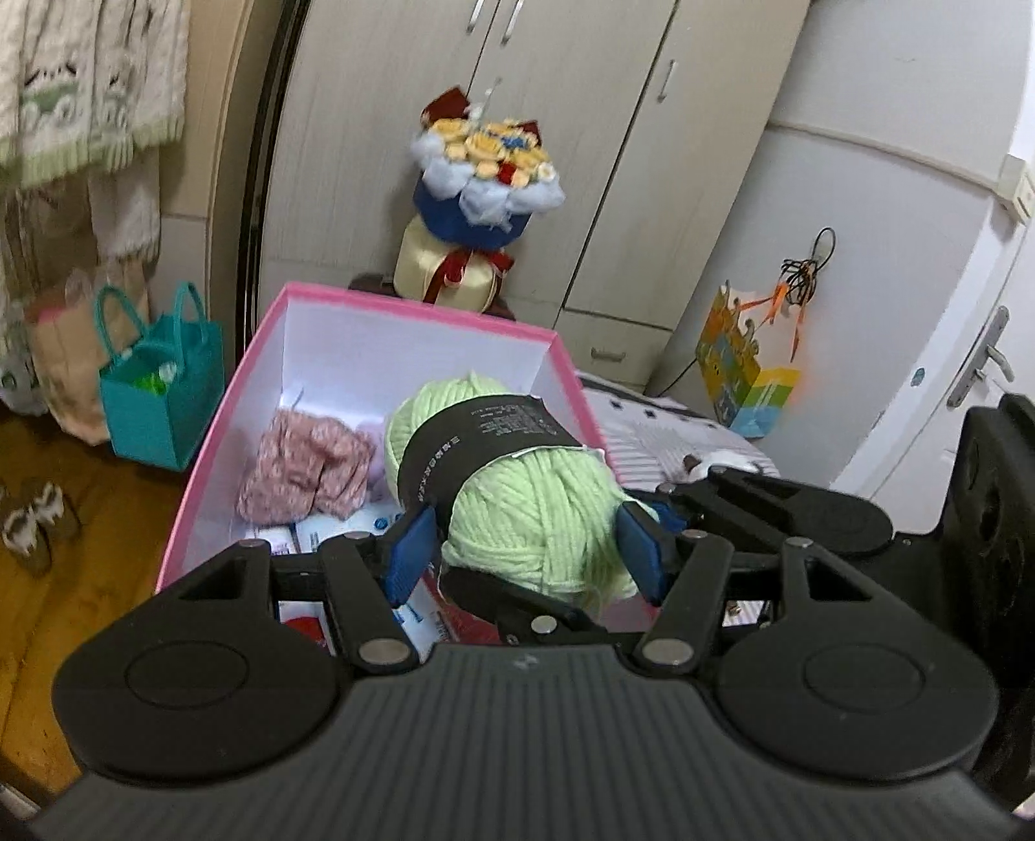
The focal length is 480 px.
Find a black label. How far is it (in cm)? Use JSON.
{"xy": [472, 433], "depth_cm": 15.7}
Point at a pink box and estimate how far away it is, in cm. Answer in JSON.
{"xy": [343, 354], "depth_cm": 33.9}
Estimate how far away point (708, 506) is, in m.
0.17
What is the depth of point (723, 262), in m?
1.13
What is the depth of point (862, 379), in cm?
69.4
